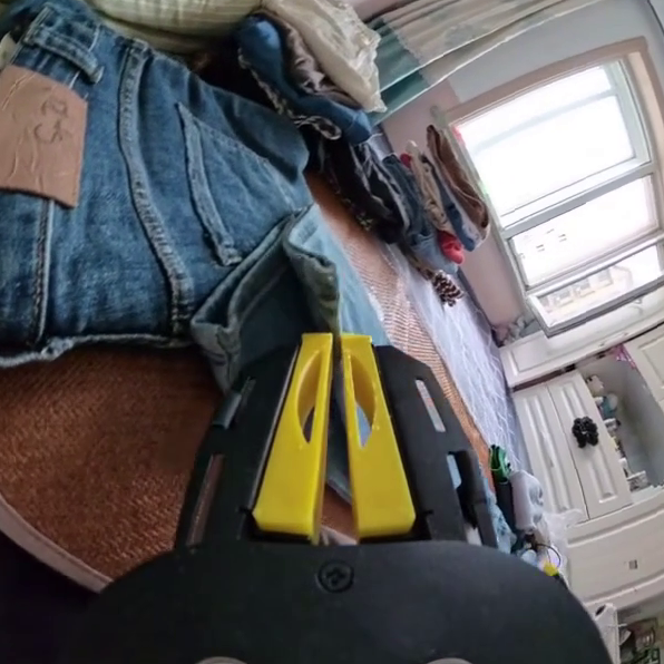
Of pixel 281,470 and pixel 403,76, the one sitting further away is pixel 403,76.
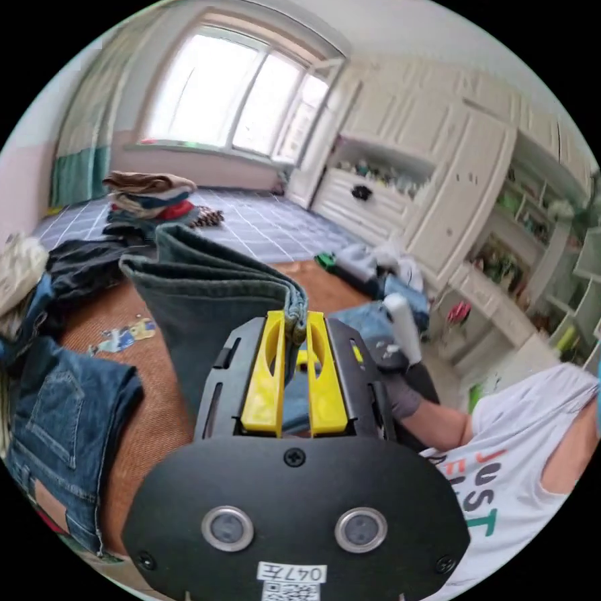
Of pixel 381,247 and pixel 152,329, the one sitting further away is pixel 381,247.
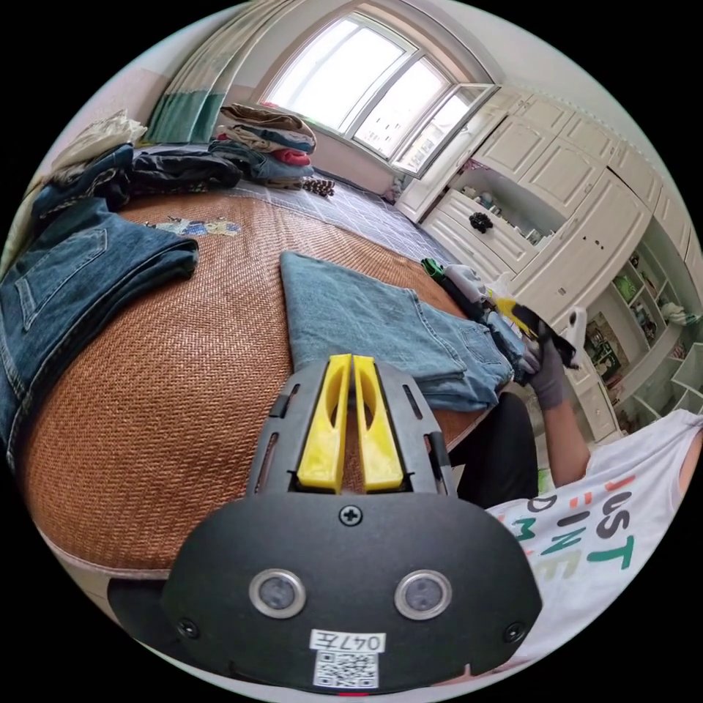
Of pixel 469,310 and pixel 228,212, the one sitting further away is pixel 469,310.
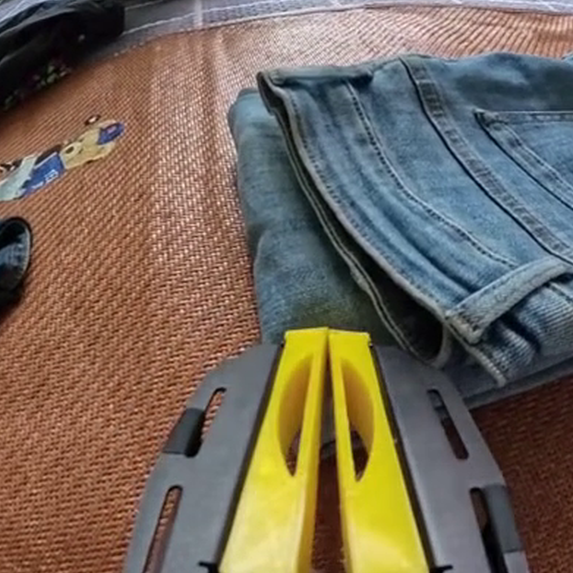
Of pixel 224,540 and pixel 493,71, the one sitting further away is pixel 493,71.
